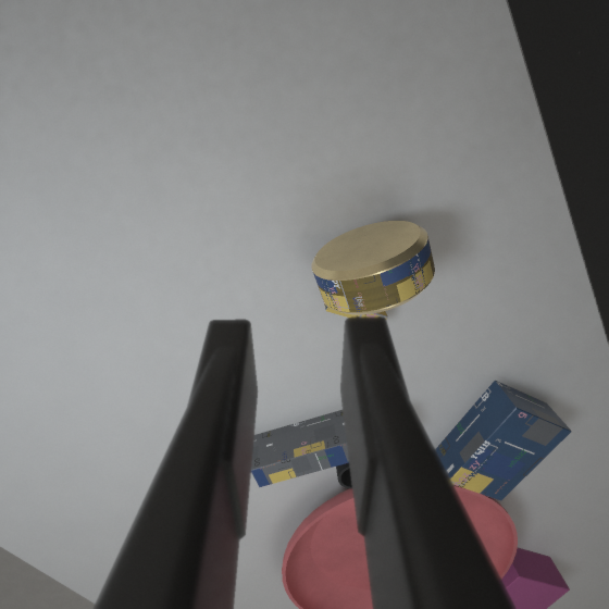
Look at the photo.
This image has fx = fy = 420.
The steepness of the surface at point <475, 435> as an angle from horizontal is 90°.
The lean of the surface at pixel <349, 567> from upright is 90°.
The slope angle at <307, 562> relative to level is 24°.
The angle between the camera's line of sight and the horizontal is 63°.
